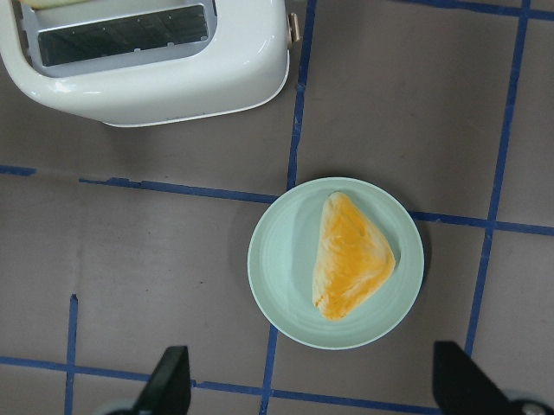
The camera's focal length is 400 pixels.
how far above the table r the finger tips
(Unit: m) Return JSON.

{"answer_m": 0.313}

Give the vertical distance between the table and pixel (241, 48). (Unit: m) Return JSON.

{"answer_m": 0.159}

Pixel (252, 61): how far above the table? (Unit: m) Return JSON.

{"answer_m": 0.155}

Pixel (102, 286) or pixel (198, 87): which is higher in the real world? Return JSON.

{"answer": "pixel (198, 87)"}

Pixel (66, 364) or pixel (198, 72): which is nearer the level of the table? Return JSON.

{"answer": "pixel (66, 364)"}

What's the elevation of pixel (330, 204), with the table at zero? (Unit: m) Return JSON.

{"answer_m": 0.025}

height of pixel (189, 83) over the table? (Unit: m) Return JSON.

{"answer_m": 0.157}

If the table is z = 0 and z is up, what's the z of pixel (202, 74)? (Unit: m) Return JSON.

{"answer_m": 0.159}

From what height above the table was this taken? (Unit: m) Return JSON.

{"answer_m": 0.466}

